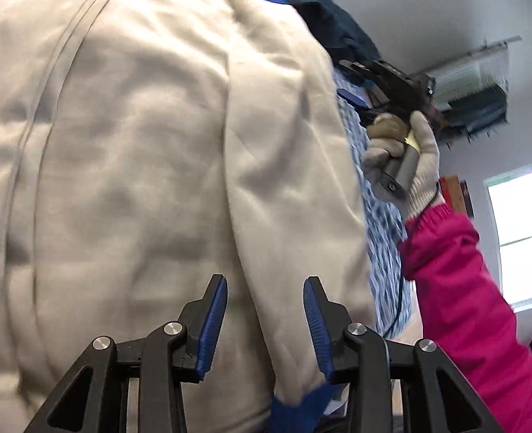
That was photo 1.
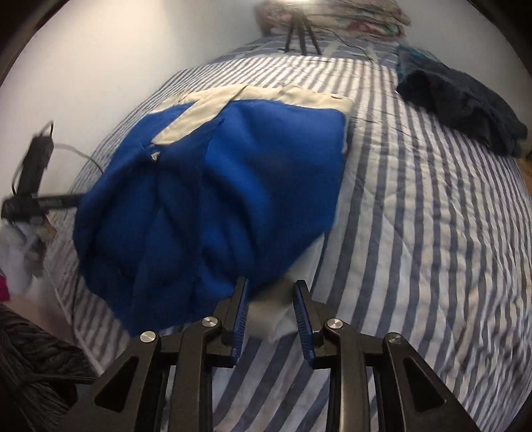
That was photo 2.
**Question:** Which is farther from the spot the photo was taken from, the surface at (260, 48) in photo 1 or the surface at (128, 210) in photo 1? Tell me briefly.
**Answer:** Farther: the surface at (260, 48) in photo 1

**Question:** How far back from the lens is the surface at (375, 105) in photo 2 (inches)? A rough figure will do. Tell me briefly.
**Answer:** Maybe 10 inches.

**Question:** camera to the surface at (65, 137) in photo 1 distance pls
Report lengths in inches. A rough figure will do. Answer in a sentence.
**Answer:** I'd say 4 inches.

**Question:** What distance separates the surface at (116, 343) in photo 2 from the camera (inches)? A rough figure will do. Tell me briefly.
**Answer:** Depth: 6 inches.

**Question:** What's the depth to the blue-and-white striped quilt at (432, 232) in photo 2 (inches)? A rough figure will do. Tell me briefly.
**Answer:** Maybe 6 inches.

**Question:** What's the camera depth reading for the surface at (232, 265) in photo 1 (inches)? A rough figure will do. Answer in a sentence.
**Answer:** The camera is 6 inches from the surface at (232, 265) in photo 1.

